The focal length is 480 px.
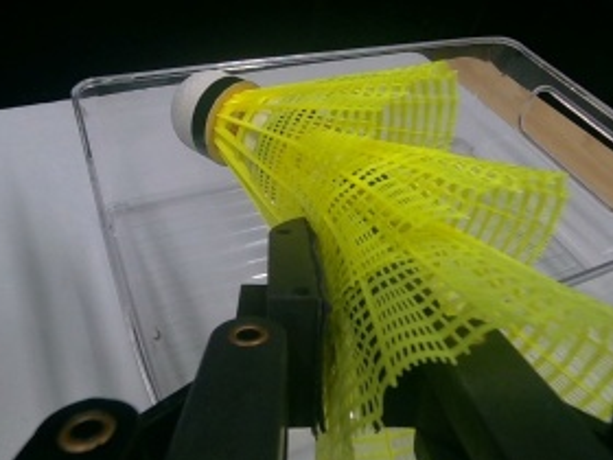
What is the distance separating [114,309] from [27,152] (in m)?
0.123

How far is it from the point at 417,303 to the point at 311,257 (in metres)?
0.022

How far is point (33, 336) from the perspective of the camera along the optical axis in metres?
0.199

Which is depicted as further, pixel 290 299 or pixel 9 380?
pixel 9 380

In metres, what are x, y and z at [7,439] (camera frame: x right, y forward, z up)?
(-0.111, 0.172, -0.078)

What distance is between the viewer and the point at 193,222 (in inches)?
10.08

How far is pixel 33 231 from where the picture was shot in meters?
0.234

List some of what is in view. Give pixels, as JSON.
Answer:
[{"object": "skirt", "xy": [414, 237]}]

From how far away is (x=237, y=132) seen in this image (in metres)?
0.124

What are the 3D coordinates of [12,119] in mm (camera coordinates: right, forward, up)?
(-181, 284, 68)

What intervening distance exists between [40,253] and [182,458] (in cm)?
21.4

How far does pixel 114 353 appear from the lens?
0.659ft

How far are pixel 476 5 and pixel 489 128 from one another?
97.2 cm

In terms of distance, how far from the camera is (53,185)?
256mm

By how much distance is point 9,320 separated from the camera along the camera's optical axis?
20.1 cm

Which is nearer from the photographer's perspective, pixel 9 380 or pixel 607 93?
pixel 9 380

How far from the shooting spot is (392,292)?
0.073 metres

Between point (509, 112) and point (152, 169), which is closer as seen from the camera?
point (152, 169)
